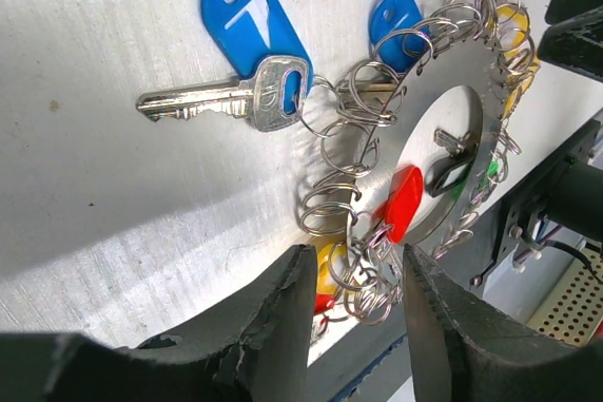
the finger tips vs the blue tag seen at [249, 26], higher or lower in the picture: lower
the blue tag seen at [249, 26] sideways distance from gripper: 3 cm left
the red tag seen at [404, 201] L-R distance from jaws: 2 cm right
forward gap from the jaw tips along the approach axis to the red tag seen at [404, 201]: 6 cm
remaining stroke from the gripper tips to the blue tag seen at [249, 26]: 4 cm
